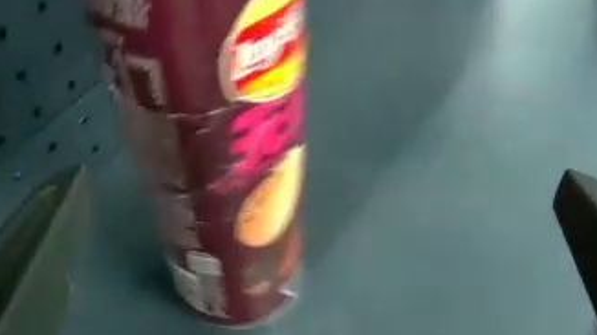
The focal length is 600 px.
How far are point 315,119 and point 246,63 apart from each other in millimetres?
223

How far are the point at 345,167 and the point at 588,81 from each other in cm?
18.3

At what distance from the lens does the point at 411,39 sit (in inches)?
18.11

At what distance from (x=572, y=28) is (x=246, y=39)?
36.4 centimetres

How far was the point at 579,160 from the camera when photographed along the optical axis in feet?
1.20

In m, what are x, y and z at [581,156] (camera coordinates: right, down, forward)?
(0.171, -0.006, 0.369)

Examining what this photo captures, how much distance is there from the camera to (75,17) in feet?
1.05

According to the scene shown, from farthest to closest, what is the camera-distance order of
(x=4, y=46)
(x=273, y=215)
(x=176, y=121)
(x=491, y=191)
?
(x=491, y=191)
(x=4, y=46)
(x=273, y=215)
(x=176, y=121)

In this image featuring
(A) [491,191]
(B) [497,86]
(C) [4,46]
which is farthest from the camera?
(B) [497,86]

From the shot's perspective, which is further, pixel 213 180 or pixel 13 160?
pixel 13 160

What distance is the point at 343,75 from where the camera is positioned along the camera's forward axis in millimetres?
432

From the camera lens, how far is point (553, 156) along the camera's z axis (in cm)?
37.0

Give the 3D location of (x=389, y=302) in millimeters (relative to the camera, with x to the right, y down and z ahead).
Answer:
(46, 70, 305)

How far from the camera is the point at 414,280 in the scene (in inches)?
12.33

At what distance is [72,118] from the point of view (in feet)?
1.12

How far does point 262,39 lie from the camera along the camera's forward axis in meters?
0.18

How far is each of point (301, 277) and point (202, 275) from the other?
77 millimetres

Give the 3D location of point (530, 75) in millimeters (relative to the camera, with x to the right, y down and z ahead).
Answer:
(159, -62, 425)

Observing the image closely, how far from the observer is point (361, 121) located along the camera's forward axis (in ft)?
1.31

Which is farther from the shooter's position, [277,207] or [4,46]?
[4,46]

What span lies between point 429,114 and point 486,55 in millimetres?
78

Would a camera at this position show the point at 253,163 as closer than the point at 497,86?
Yes

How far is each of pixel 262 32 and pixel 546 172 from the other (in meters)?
0.24
